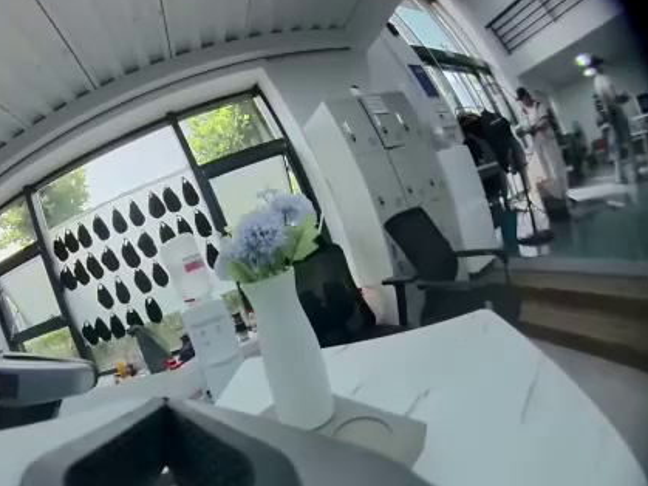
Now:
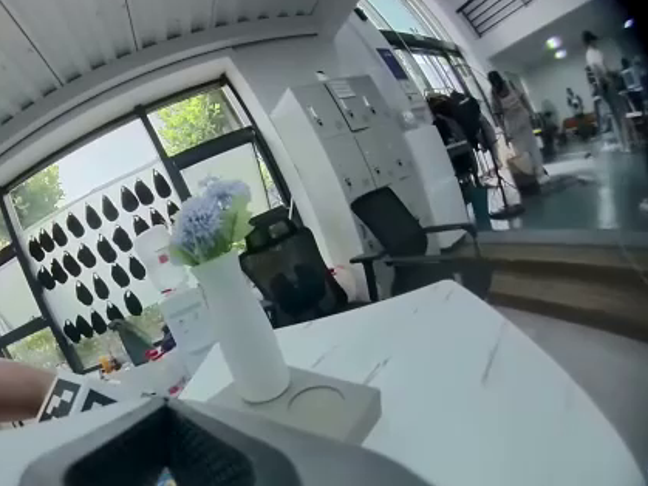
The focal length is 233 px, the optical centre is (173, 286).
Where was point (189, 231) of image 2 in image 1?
[252, 246]
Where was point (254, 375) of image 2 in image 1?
[299, 401]
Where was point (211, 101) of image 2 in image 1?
[240, 111]
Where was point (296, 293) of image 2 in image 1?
[323, 311]
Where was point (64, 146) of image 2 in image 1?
[94, 149]
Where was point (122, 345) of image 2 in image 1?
[140, 351]
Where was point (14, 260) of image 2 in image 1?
[38, 258]
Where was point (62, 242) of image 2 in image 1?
[87, 243]
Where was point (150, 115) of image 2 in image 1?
[181, 122]
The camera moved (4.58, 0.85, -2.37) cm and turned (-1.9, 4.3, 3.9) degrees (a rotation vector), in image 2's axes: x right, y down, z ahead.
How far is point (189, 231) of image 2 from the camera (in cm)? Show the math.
In image 1: (252, 246)
Lens distortion: small
With the camera's turn undone = (252, 246) rotated by (1.9, -4.3, -3.9) degrees = (230, 234)
Parallax in x = 230 − 189 = 41 px
Pixels from centre = 230 − 173 = 57 px
Depth = (focal length × move right − pixels from centre × move ahead) / parallax = (233 × 4.58 − 57 × (-2.37)) / 41 = (1067.14 − (-135.09)) / 41 = 1202.23 / 41 = 29.3 cm
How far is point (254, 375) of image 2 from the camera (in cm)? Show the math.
In image 1: (299, 401)
Lens distortion: too large to triangulate
Depth ≈ 33.3 cm
